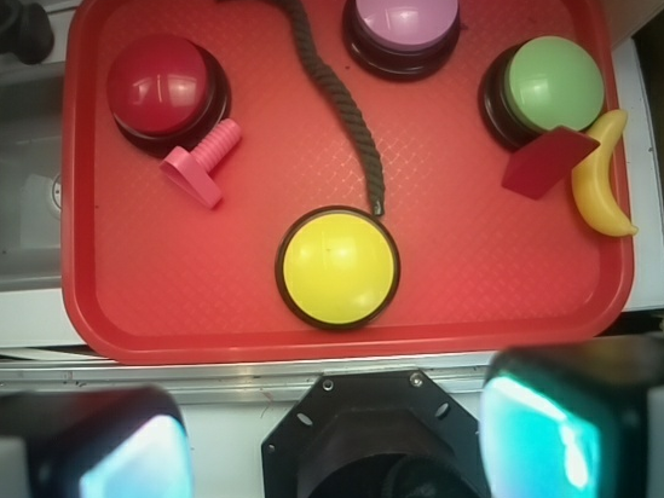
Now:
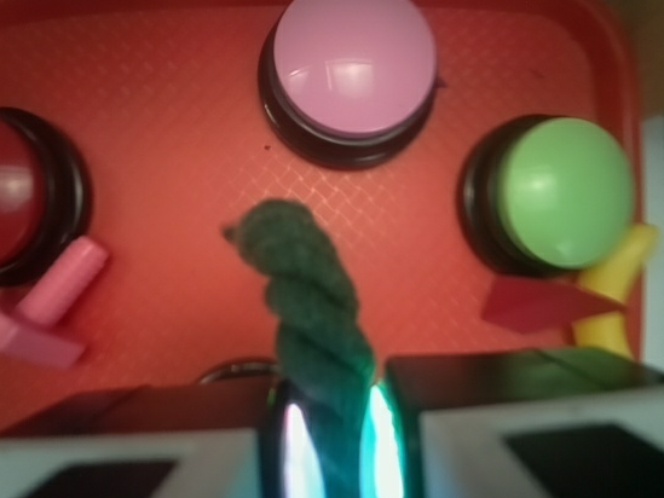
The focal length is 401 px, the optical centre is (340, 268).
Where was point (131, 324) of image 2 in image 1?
[253, 183]
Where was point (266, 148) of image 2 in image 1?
[347, 67]
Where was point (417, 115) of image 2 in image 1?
[448, 38]
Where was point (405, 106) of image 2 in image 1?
[440, 29]
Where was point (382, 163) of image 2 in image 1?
[426, 77]
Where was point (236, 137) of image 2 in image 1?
[327, 62]
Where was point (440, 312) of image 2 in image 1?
[470, 180]
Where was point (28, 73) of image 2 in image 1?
[189, 23]
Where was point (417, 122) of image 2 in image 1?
[448, 46]
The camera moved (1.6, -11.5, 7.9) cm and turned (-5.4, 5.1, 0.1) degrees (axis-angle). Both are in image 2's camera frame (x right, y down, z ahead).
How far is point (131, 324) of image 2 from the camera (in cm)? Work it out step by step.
In image 1: (253, 183)
Lens distortion: small
Without the rotation = (253, 183) rotated by (5.4, -5.1, -0.1) degrees = (212, 140)
Parallax in y = 140 - 324 = -184 px
Pixels from centre = 140 - 268 = -128 px
Depth = (focal length * move down - pixels from centre * move ahead) / parallax = (401 * (-11.5) - (-128) * 7.9) / (-184) = (-4611.5 - (-1011.2)) / (-184) = -3600.3 / (-184) = 19.6 cm
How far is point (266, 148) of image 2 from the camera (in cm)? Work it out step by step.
In image 1: (347, 67)
Lens distortion: small
Without the rotation = (347, 67) rotated by (5.4, -5.1, -0.1) degrees = (310, 17)
Parallax in y = 17 - 148 = -131 px
Pixels from centre = 17 - 268 = -251 px
Depth = (focal length * move down - pixels from centre * move ahead) / parallax = (401 * (-11.5) - (-251) * 7.9) / (-131) = (-4611.5 - (-1982.9)) / (-131) = -2628.6 / (-131) = 20.1 cm
